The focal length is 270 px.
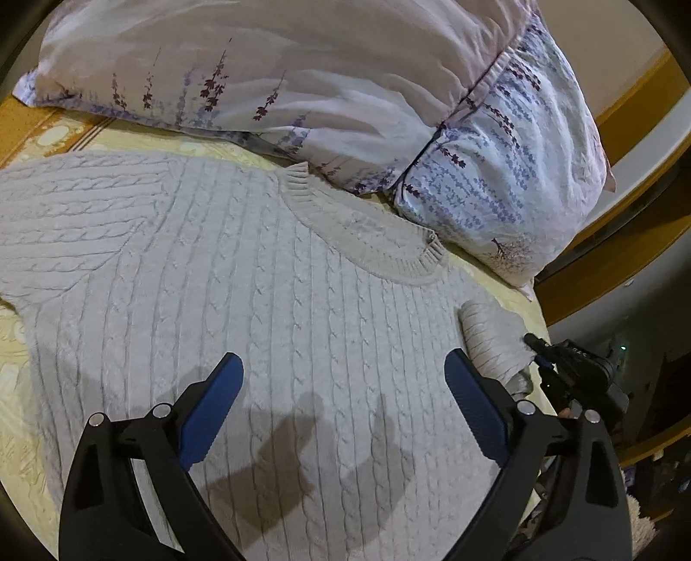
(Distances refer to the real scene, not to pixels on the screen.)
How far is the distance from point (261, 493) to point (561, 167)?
1.568 feet

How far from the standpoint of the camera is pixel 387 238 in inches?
10.91

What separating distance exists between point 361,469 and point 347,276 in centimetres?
14.7

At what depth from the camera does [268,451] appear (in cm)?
11.9

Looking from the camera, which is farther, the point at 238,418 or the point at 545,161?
the point at 545,161

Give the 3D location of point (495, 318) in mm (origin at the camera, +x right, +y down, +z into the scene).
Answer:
(180, 46, 280)

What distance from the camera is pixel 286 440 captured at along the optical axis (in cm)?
12.8

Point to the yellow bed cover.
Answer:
(17,370)

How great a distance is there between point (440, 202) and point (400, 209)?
1.99 inches

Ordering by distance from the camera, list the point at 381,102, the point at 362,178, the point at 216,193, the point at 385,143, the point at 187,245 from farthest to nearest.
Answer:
the point at 362,178 → the point at 385,143 → the point at 381,102 → the point at 216,193 → the point at 187,245

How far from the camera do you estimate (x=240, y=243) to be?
0.172 m

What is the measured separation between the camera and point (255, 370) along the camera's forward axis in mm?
139

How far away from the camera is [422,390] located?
0.659 feet

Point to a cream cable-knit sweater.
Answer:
[242, 284]

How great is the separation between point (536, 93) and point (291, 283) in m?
0.370

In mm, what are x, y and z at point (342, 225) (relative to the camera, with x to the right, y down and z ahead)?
(-2, -50, 240)

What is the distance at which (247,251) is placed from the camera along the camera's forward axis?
0.567ft

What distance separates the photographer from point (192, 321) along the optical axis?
0.427 feet

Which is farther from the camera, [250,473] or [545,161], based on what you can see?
[545,161]
